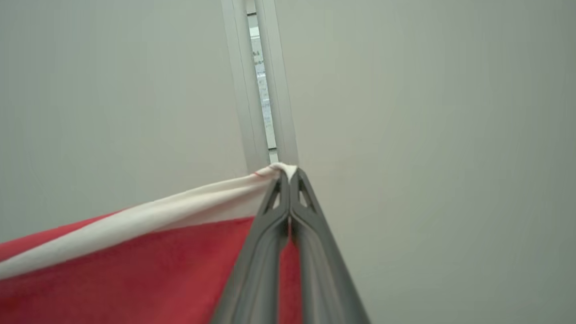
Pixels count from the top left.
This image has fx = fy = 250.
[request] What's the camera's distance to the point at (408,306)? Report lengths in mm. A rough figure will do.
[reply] 390 millimetres
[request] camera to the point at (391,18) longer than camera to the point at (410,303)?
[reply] No
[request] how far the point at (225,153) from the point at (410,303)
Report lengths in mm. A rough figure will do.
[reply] 369 millimetres
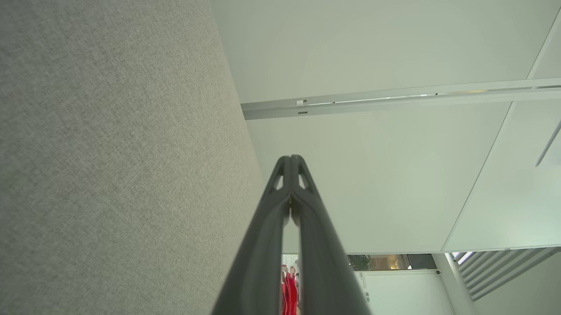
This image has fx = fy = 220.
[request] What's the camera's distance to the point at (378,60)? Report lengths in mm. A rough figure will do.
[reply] 624 millimetres
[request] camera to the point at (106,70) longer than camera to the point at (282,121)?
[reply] No
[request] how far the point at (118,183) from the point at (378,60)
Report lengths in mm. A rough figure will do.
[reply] 686 millimetres
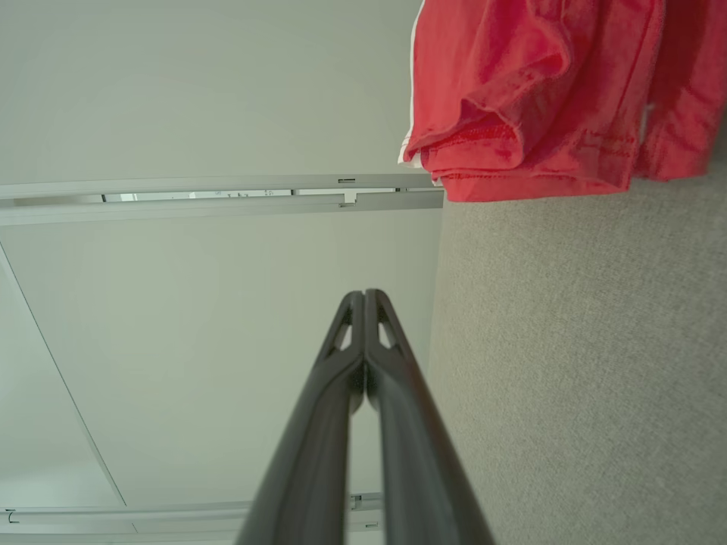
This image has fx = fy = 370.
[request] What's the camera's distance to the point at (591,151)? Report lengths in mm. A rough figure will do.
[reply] 137 millimetres
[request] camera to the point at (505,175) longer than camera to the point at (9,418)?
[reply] No
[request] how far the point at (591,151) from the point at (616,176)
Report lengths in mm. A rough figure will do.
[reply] 14 millimetres
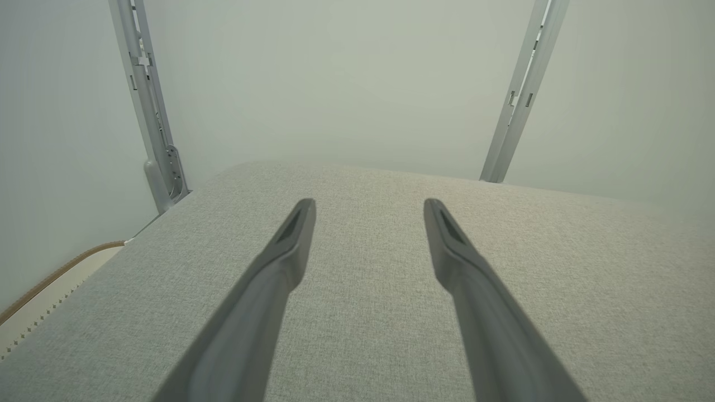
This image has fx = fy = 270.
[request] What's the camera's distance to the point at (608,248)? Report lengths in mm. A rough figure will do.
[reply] 342 millimetres
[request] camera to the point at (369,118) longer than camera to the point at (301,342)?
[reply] Yes
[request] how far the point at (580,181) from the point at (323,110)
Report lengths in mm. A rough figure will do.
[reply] 785 millimetres
